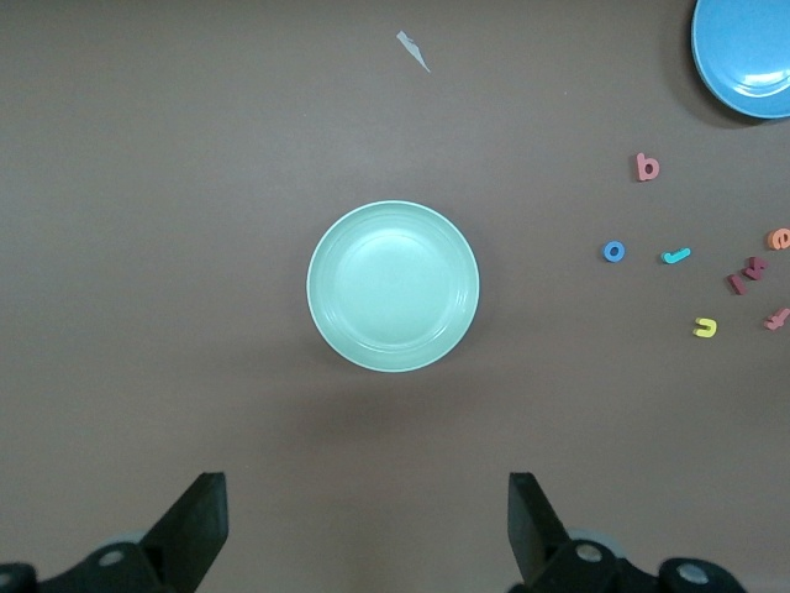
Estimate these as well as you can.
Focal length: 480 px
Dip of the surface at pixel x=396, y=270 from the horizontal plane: 1 degree
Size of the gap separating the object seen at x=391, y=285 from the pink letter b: 21.8 cm
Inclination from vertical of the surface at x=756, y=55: 89 degrees
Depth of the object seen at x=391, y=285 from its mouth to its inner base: 2.1 cm
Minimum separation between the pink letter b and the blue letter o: 7.4 cm
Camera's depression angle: 82 degrees
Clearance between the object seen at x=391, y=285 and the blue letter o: 15.9 cm
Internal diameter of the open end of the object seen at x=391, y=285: 18.6 cm
